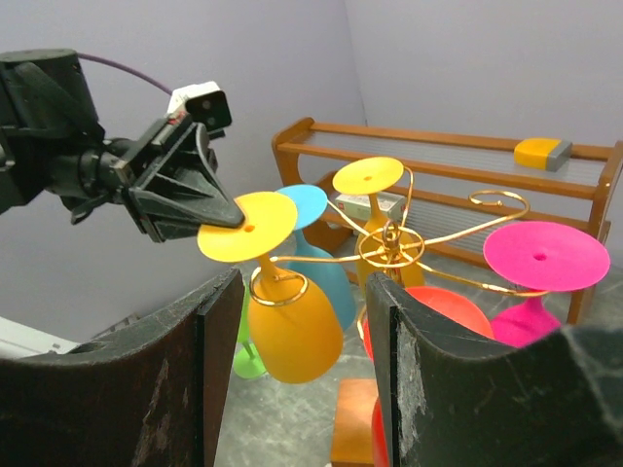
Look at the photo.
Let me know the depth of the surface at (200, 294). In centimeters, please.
11.3 centimeters
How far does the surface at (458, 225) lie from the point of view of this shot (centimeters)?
62.3 centimeters
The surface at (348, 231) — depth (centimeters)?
88.9 centimeters
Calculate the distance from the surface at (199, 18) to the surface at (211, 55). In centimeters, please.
6.6 centimeters
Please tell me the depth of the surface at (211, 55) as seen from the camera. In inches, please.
29.1 inches
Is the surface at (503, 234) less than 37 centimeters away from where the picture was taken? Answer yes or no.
yes
